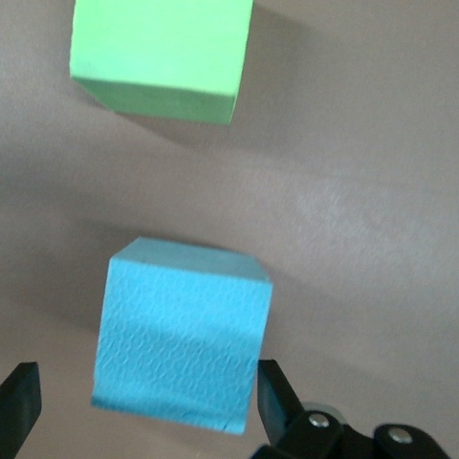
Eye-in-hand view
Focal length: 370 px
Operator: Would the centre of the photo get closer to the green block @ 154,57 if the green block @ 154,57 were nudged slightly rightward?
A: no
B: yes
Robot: B
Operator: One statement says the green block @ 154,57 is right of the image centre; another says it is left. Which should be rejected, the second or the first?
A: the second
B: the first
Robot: B
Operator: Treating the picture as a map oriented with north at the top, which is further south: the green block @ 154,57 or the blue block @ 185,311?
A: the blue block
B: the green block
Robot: A
